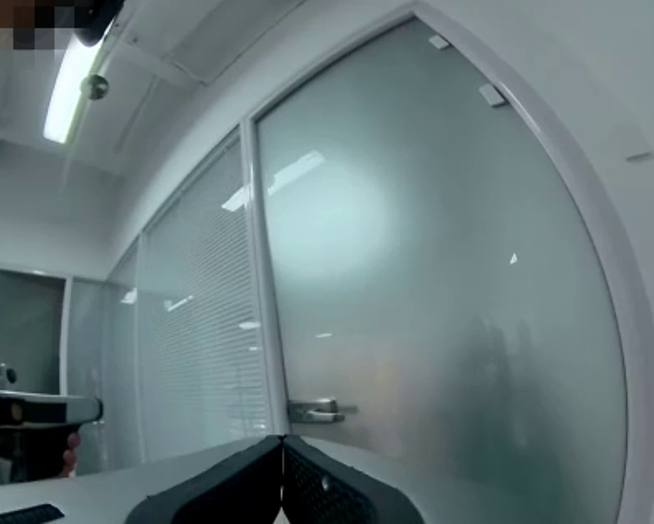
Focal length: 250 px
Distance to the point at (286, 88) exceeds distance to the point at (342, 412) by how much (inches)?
17.2 inches
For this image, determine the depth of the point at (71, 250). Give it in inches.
70.6 inches
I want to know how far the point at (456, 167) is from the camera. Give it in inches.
24.2 inches
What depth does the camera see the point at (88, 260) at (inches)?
75.1 inches
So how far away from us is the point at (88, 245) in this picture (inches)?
77.1 inches
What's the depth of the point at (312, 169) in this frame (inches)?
33.8 inches
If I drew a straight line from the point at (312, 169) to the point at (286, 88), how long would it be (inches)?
19.2 inches
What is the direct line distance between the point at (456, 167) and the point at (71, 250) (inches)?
123.3 inches
